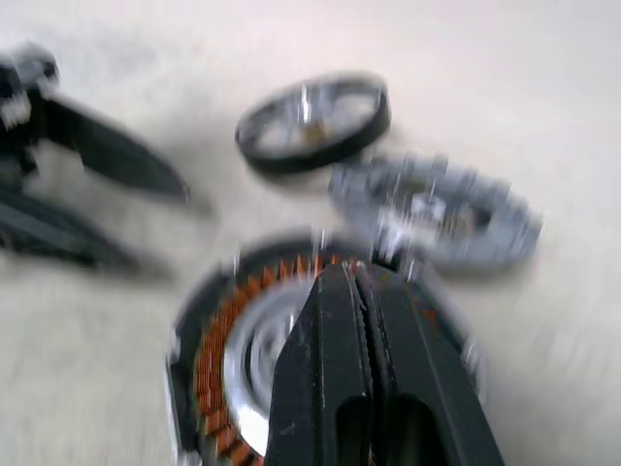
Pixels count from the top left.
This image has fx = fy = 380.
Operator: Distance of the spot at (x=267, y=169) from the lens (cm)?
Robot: 18.1cm
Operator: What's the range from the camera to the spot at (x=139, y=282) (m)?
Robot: 0.150m
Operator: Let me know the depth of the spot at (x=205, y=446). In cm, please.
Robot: 10.1cm
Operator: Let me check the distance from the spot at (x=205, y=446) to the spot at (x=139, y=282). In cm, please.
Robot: 7.3cm
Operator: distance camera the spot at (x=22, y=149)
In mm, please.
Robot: 162mm
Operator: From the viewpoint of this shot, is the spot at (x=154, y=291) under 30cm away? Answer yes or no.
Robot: yes
